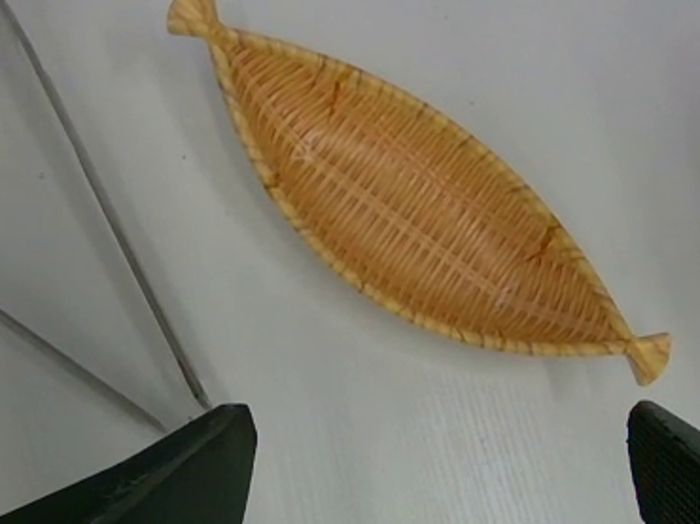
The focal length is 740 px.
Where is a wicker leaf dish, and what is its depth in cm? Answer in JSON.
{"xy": [405, 203], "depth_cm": 39.6}
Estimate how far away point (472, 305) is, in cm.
39.3
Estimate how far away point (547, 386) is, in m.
0.410
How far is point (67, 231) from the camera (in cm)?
34.4
